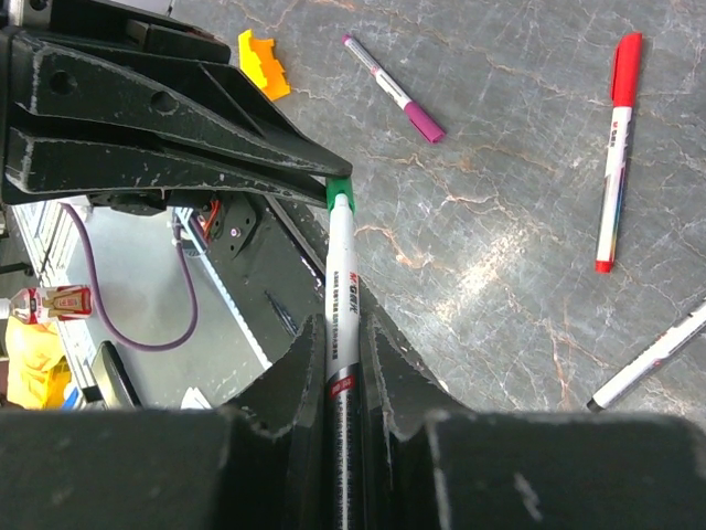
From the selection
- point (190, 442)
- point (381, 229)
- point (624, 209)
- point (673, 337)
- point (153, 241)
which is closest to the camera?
point (190, 442)

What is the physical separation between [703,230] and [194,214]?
1.688ft

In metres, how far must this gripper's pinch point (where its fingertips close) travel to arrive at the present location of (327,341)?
0.021

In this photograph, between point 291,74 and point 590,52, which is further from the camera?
point 291,74

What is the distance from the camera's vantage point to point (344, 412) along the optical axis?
0.354 feet

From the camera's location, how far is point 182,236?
24.10 inches

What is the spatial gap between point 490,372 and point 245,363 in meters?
0.292

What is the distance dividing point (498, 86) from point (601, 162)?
0.303 ft

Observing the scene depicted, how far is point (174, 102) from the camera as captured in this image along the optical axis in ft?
0.572

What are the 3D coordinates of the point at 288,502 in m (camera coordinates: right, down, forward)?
(-0.008, 0.030, 0.060)

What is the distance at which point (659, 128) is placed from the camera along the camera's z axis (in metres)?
0.279

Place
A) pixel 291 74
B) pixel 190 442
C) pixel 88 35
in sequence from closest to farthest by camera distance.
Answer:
1. pixel 190 442
2. pixel 88 35
3. pixel 291 74

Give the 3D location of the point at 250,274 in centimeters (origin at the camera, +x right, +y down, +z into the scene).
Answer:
(-11.1, 1.0, 52.0)

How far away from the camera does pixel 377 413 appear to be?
78 millimetres

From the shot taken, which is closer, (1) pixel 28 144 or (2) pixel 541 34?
(1) pixel 28 144

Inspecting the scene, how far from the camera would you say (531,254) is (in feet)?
1.080

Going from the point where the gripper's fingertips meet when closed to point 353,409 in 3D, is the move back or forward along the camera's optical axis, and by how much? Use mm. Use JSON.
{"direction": "back", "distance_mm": 40}

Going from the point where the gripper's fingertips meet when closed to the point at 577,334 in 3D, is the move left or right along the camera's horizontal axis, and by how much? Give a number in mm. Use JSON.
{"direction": "right", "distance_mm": 149}

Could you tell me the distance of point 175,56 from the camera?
0.199 metres

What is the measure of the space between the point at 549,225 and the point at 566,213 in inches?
0.51

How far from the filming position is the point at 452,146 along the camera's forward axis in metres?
0.365

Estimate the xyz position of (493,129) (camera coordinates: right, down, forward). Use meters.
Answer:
(0.102, -0.098, 0.344)

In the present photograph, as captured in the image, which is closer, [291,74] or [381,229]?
[381,229]

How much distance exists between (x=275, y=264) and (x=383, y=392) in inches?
16.54

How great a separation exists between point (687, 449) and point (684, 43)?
320 mm

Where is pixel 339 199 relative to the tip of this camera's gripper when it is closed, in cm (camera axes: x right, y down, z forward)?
(-0.3, -4.2, 2.5)

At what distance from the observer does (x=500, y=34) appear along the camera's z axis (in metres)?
0.338
